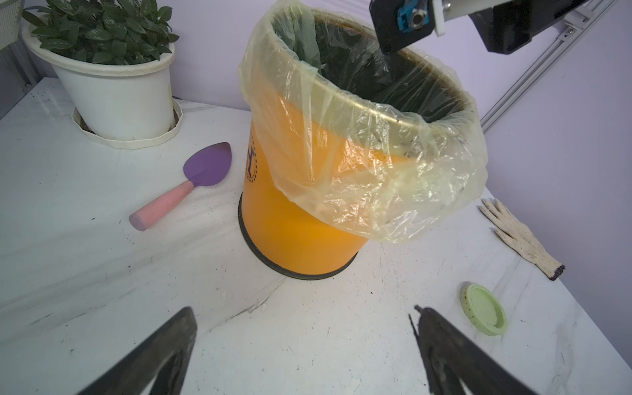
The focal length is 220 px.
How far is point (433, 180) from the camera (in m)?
0.16
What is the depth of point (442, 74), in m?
0.27
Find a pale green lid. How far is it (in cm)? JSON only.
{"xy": [484, 309], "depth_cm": 40.3}
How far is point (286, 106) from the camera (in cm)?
16.7
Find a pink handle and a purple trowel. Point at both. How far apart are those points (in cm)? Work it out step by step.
Pink handle: at (145, 217), depth ≈ 29.2 cm
Purple trowel: at (207, 166), depth ≈ 40.4 cm
Offset in the image plane ≈ 8.1 cm
Depth offset = 40.4 - 29.2 = 11.2 cm
Total distance = √(offset in the image plane² + depth offset²) = √(8.1² + 11.2²) = 13.8 cm
